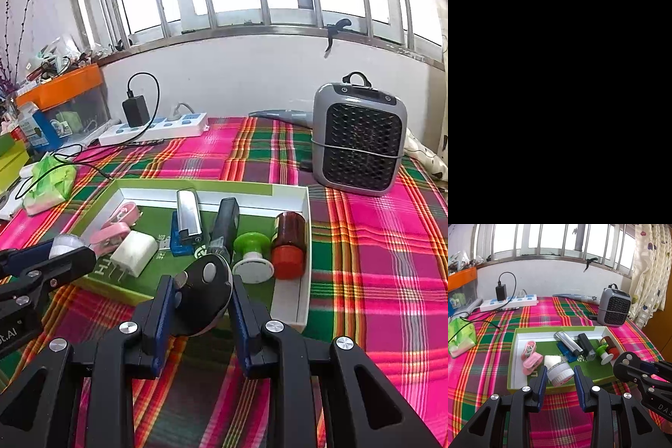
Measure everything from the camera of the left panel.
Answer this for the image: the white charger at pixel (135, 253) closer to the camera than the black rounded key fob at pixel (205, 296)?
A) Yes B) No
B
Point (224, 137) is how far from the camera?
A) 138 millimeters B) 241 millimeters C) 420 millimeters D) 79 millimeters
C
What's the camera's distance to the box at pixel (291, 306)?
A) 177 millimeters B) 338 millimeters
A
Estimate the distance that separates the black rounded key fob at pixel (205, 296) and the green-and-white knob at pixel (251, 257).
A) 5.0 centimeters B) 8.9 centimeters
B
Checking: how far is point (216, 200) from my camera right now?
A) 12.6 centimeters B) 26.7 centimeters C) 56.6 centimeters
B
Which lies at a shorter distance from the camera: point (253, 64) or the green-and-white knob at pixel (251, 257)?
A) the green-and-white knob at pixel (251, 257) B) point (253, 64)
A
